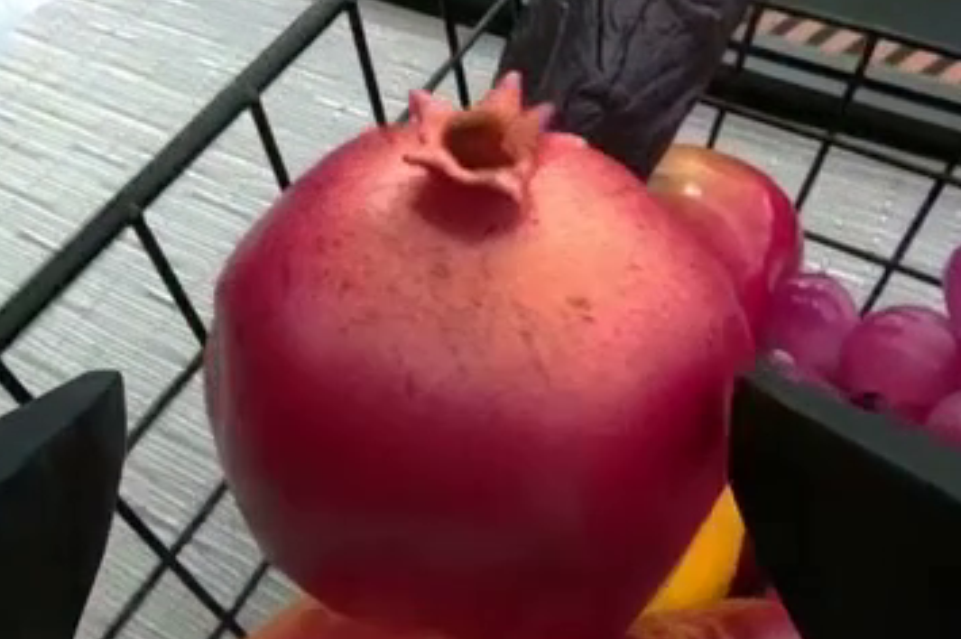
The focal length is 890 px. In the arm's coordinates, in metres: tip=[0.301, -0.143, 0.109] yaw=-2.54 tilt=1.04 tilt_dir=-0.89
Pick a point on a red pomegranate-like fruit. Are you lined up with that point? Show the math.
Red pomegranate-like fruit: at (488, 410)
Going straight down, the gripper lands at: (443, 419)
Error right in the picture ≈ 0.005 m
Error up in the picture ≈ -0.003 m
Picture right, in the arm's axes = (cos(yaw), sin(yaw)) = (cos(-2.54), sin(-2.54)) = (-0.824, -0.566)
Picture up, in the arm's axes = (-sin(yaw), cos(yaw)) = (0.566, -0.824)
Move = error right × picture right + error up × picture up = 0.005 × (-0.824, -0.566) + (-0.003) × (0.566, -0.824) = (-0.006, 0.000) m
Goal = tip + move = (0.301, -0.143) + (-0.006, 0.000) = (0.295, -0.143) m
Length of the move = √((-0.006)² + 0.000²) = 0.006 m
Lined up (within 0.02 m)? 0.006 < 0.02, so yes
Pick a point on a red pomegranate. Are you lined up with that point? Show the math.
Red pomegranate: at (309, 461)
Going straight down, the gripper lands at: (443, 419)
Error right in the picture ≈ -0.017 m
Error up in the picture ≈ -0.005 m
Picture right, in the arm's axes = (cos(yaw), sin(yaw)) = (cos(-2.54), sin(-2.54)) = (-0.824, -0.566)
Picture up, in the arm's axes = (-sin(yaw), cos(yaw)) = (0.566, -0.824)
Move = error right × picture right + error up × picture up = -0.017 × (-0.824, -0.566) + (-0.005) × (0.566, -0.824) = (0.011, 0.014) m
Goal = tip + move = (0.301, -0.143) + (0.011, 0.014) = (0.312, -0.129) m
Length of the move = √(0.011² + 0.014²) = 0.018 m
Lined up (within 0.02 m)? 0.018 < 0.02, so yes
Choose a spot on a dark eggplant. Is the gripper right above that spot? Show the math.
Dark eggplant: at (637, 6)
Going straight down, the gripper lands at: (443, 419)
Error right in the picture ≈ 0.042 m
Error up in the picture ≈ 0.091 m
Picture right, in the arm's axes = (cos(yaw), sin(yaw)) = (cos(-2.54), sin(-2.54)) = (-0.824, -0.566)
Picture up, in the arm's axes = (-sin(yaw), cos(yaw)) = (0.566, -0.824)
Move = error right × picture right + error up × picture up = 0.042 × (-0.824, -0.566) + 0.091 × (0.566, -0.824) = (0.017, -0.099) m
Goal = tip + move = (0.301, -0.143) + (0.017, -0.099) = (0.318, -0.242) m
Length of the move = √(0.017² + (-0.099)²) = 0.100 m
Lined up (within 0.02 m)? 0.100 ≥ 0.02, so no
